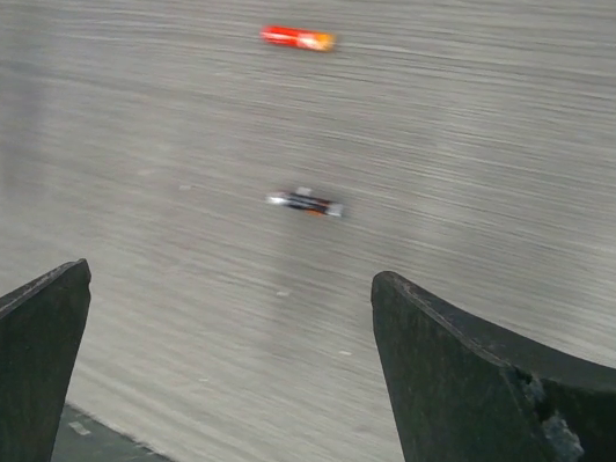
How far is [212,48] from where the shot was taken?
324 mm

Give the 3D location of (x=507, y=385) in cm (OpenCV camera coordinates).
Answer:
(3.0, 2.3, 8.1)

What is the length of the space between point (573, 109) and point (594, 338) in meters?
0.11

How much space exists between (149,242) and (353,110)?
0.16 metres

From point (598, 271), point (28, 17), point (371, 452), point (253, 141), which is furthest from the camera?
point (28, 17)

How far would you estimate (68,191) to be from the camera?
349 millimetres

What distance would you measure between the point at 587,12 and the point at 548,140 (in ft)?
0.22

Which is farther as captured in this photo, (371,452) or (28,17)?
(28,17)

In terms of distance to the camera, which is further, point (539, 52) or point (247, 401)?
point (247, 401)

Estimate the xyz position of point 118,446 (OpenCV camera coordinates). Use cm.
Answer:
(-12.9, 14.7, 32.7)

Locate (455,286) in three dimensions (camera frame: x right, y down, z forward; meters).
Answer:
(0.077, 0.030, 0.280)

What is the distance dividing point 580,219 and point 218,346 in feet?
0.69

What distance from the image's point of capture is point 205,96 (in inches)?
12.74

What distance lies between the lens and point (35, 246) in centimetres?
35.5

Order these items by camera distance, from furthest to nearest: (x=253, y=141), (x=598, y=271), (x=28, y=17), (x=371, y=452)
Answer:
(x=28, y=17) → (x=253, y=141) → (x=371, y=452) → (x=598, y=271)

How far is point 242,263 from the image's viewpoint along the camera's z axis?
1.022 feet

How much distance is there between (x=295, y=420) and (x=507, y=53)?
0.23 metres

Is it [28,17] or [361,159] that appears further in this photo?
[28,17]

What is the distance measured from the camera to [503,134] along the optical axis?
0.28m

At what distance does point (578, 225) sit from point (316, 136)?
143 mm

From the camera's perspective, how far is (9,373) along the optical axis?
0.09m

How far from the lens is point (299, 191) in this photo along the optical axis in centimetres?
30.5

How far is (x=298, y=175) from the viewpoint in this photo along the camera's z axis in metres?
0.30
